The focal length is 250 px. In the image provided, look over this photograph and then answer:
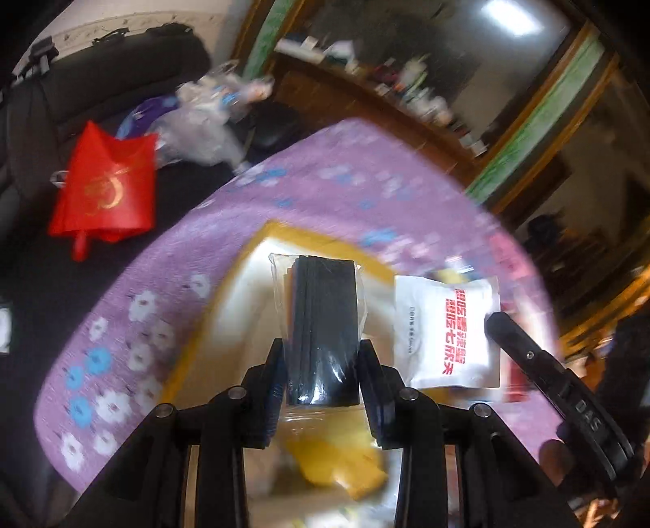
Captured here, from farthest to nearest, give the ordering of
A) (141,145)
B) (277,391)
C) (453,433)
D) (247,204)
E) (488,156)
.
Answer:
(488,156)
(141,145)
(247,204)
(277,391)
(453,433)

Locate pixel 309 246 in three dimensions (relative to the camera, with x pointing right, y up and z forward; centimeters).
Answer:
(-1.1, 3.0, 22.6)

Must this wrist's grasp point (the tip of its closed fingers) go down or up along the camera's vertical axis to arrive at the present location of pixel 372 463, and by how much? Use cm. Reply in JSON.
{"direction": "down", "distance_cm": 7.7}

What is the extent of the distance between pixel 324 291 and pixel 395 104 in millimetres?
1171

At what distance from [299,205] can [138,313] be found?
0.643 ft

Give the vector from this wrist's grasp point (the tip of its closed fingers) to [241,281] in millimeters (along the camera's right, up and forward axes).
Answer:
(-64, 34, 67)

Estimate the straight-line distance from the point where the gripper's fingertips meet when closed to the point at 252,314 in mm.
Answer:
74

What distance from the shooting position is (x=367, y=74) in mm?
892

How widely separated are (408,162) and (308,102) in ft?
2.576

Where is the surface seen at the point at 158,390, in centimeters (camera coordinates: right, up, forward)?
(-10.7, -7.2, 12.7)

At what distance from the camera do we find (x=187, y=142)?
62.6cm

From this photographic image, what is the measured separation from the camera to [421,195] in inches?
18.94

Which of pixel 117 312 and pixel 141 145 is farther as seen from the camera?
pixel 141 145

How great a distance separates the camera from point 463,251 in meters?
0.428

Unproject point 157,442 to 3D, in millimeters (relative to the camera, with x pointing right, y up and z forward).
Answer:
(-47, -47, 49)

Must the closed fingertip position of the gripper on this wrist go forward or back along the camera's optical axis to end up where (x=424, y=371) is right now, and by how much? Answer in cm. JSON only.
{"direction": "forward", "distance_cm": 2.1}

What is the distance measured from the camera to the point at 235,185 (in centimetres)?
25.5

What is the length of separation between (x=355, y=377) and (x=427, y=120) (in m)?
1.236

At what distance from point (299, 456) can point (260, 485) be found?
0.141 feet

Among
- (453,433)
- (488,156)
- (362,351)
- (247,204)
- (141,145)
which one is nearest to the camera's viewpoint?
(453,433)

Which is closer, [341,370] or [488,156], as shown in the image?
[341,370]

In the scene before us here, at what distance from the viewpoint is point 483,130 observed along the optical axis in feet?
3.088

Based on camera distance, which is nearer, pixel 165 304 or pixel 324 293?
pixel 324 293

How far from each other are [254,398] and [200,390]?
8.7 centimetres

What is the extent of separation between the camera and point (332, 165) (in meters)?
0.368

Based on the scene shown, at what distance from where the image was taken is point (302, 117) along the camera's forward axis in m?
1.060

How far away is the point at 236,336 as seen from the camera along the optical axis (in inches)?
6.56
